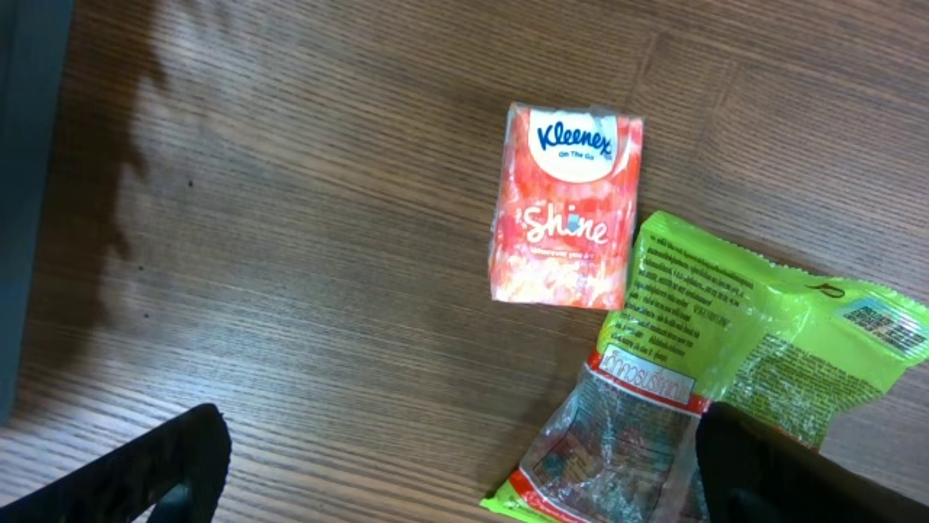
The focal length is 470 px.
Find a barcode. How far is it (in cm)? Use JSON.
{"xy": [894, 333], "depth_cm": 20.3}
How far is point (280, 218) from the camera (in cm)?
20.5
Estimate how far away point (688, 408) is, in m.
0.210
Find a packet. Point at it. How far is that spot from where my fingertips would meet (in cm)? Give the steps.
Where the fingertips would meet: at (460, 429), depth ≈ 9.5 cm
Packet: at (572, 150), depth ≈ 17.0 cm
Ahead = object depth - fingertip depth = 17.0 - 9.5 = 7.5 cm
Right of the fingertips ≈ 4.0 cm
Down from the fingertips ≈ -7.4 cm
Straight-line distance = √(ahead² + right² + down²) = √(7.5² + 4.0² + (-7.4)²) = 11.3 cm
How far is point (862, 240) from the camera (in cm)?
21.5
